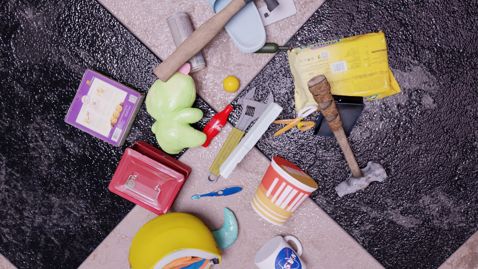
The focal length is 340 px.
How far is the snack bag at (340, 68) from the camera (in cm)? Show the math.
Opposite edges: (294, 104), (399, 85)
Physical span ≈ 24.7 cm
Span in pixels = √((399 − 294)² + (104 − 85)²) = 107 px
Distance = focal length × physical span / span in pixels = 340 × 24.7 / 107 = 78.5 cm
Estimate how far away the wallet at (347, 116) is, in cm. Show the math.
Opposite edges: (314, 133), (362, 97)
Physical span ≈ 14.1 cm
Span in pixels = √((362 − 314)² + (133 − 97)²) = 60 px
Distance = focal length × physical span / span in pixels = 340 × 14.1 / 60 = 79.9 cm
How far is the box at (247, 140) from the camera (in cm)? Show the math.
Opposite edges: (278, 104), (221, 175)
Physical span ≈ 20.9 cm
Span in pixels = √((278 − 221)² + (175 − 104)²) = 91 px
Distance = focal length × physical span / span in pixels = 340 × 20.9 / 91 = 78.1 cm
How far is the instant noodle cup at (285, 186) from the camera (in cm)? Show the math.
Opposite edges: (297, 166), (261, 217)
Physical span ≈ 14.7 cm
Span in pixels = √((297 − 261)² + (217 − 166)²) = 62 px
Distance = focal length × physical span / span in pixels = 340 × 14.7 / 62 = 80.6 cm
